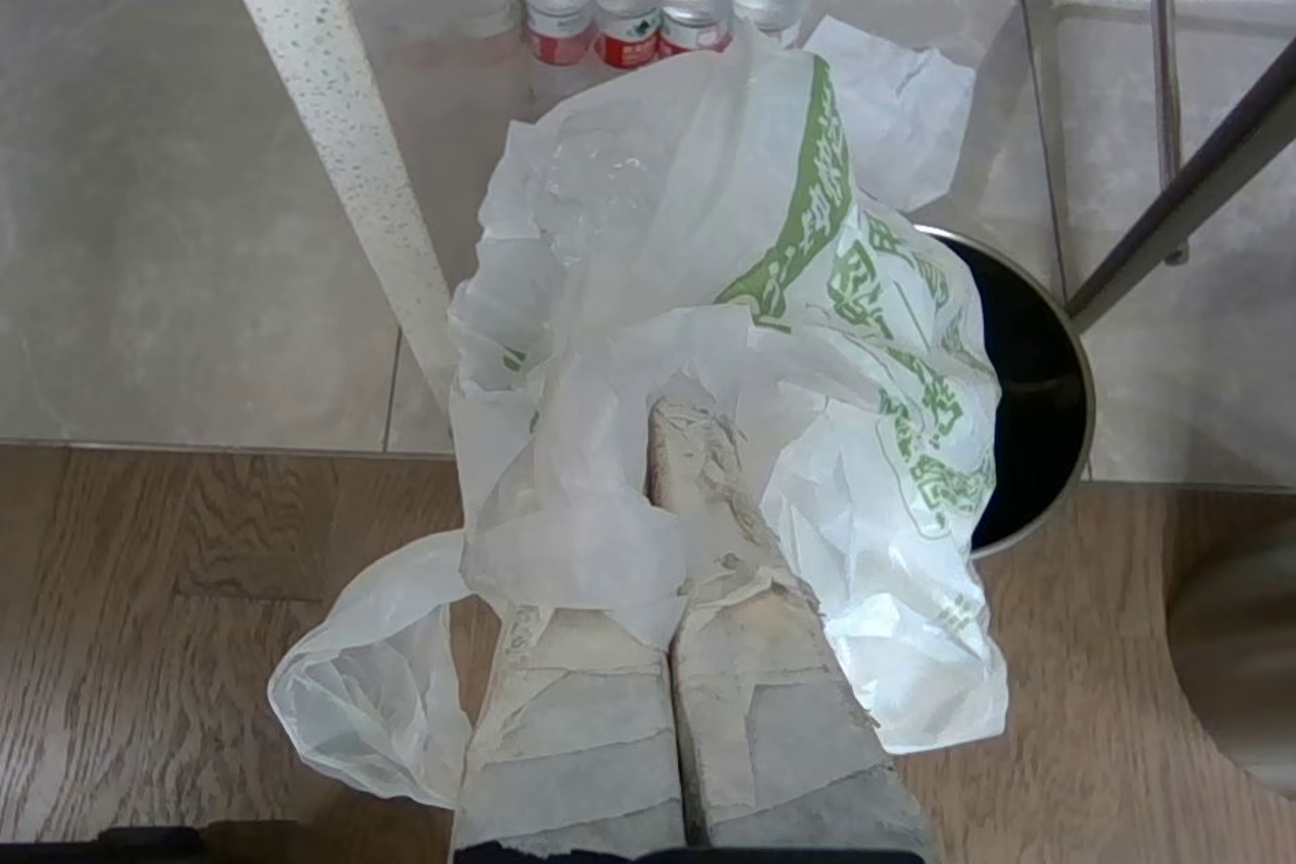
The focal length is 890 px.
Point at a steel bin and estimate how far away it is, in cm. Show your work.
Position in the image: (1041, 397)
Edge pixels: (998, 253), (1041, 521)
Apparent size = √((1041 - 998)² + (521 - 253)²) = 271 px
Physical size ≈ 15.5 cm
Distance from the camera = focal length × physical size / apparent size = 890 × 15.5 / 271 = 50.9 cm
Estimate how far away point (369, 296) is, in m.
0.84
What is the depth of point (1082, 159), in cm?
85.6
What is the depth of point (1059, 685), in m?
0.72
